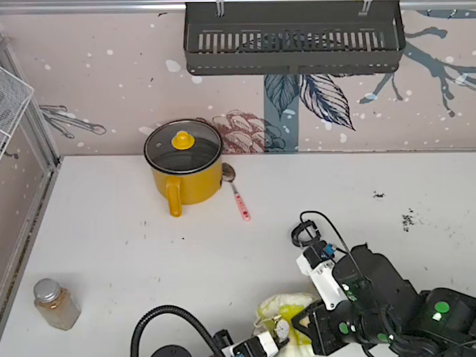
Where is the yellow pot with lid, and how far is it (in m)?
(185, 165), 1.050 m
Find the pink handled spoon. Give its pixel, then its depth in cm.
(229, 172), 118.5 cm
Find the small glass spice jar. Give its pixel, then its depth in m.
(56, 303), 0.881 m
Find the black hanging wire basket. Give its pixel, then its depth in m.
(364, 36), 0.953 m
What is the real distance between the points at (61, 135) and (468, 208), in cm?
99.2
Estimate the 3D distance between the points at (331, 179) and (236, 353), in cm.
65.0
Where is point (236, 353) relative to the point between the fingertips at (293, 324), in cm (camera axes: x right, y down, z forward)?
-8.1, 0.2, -13.8
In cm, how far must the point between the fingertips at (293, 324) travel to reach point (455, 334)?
28.6
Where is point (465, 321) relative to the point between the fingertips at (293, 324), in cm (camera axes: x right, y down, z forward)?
17.0, -6.2, -22.8
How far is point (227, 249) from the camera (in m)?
1.073
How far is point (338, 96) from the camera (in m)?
1.155
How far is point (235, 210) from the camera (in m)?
1.118
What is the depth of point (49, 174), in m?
1.262
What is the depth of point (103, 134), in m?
1.228
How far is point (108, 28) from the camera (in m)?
1.012
